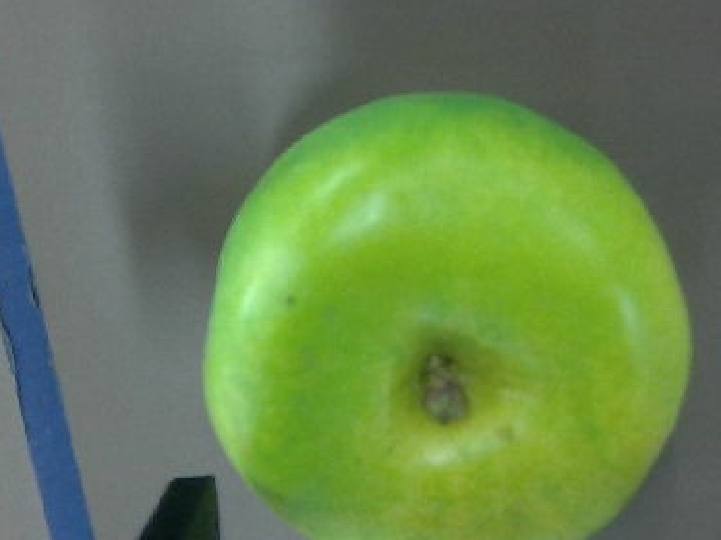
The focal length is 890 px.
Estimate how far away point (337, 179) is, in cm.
14.6
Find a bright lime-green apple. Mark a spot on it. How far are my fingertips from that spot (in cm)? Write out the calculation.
Where the fingertips would meet: at (486, 493), depth: about 16.0 cm
Bright lime-green apple: at (449, 331), depth: about 14.7 cm
Forward = object depth - fingertip depth = 14.7 - 16.0 = -1.3 cm
Right of the fingertips: about -0.7 cm
Down from the fingertips: about -3.1 cm
Total distance = sqrt(forward^2 + right^2 + down^2) = sqrt((-1.3)^2 + (-0.7)^2 + (-3.1)^2) = 3.4 cm
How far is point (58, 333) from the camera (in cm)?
18.1
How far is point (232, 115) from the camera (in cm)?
17.5
